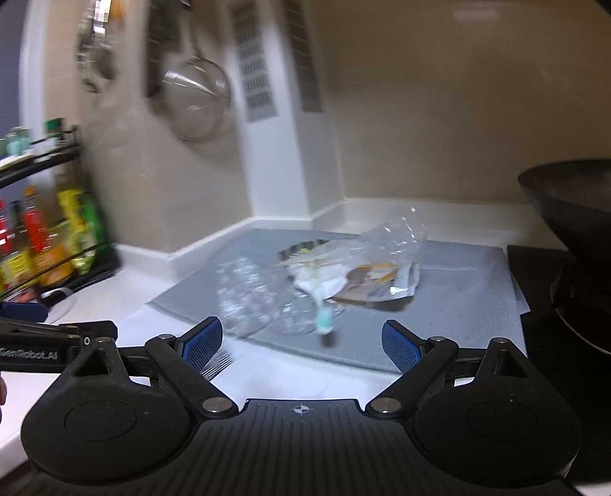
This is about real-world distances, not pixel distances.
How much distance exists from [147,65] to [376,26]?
456 millimetres

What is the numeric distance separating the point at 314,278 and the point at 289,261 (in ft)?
0.259

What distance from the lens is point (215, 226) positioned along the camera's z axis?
1.816 feet

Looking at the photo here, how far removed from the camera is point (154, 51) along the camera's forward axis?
34.8cm

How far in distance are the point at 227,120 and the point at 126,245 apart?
37.9cm

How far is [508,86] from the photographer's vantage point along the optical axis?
0.361 m

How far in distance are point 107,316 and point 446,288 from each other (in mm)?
537

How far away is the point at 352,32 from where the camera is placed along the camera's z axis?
1.558 ft

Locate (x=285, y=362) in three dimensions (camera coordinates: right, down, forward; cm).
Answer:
(-1.8, 10.3, 26.0)

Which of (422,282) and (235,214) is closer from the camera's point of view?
(422,282)

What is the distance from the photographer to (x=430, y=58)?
16.59 inches

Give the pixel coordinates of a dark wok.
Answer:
[573,214]

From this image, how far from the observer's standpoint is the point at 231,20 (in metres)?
0.446

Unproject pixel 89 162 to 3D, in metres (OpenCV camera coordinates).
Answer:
(-0.590, -0.252, 0.587)

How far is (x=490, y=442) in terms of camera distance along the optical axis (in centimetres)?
3.8

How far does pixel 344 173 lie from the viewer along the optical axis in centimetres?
63.2

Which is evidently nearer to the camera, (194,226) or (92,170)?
(194,226)
